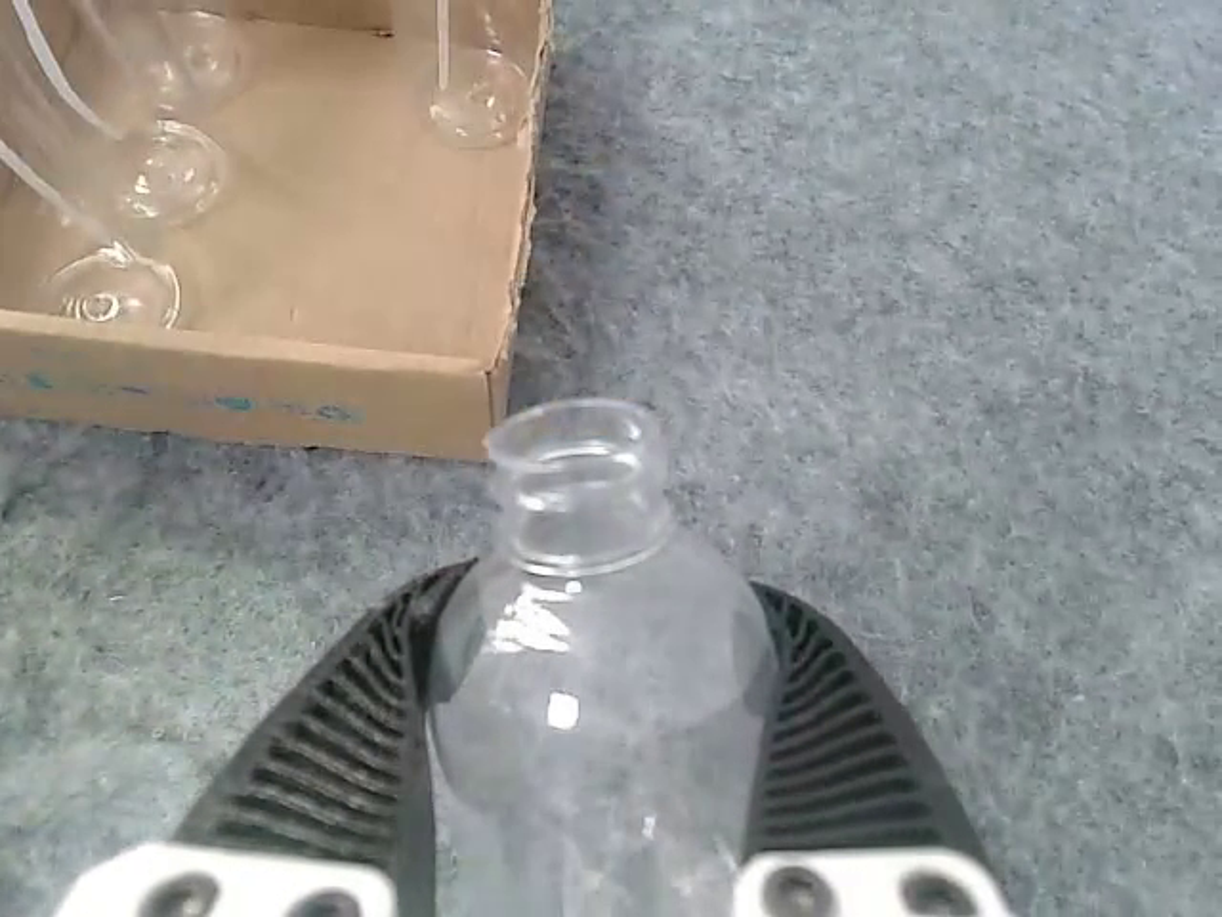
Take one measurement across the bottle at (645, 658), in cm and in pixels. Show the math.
Real size ≈ 4.5 cm
Endpoints: (434, 658), (776, 658)
Size in the image = 776 - 434 = 342 px
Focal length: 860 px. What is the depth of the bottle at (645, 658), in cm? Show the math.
Distance from the camera = focal length · real size / size in the image = 860 · 4.5 / 342 = 11.3 cm
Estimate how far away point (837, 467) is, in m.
0.239
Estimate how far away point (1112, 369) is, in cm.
25.4
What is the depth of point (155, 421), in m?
0.225
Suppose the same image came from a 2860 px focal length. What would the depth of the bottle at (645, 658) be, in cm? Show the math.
Distance from the camera = focal length · real size / size in the image = 2860 · 4.5 / 342 = 37.6 cm
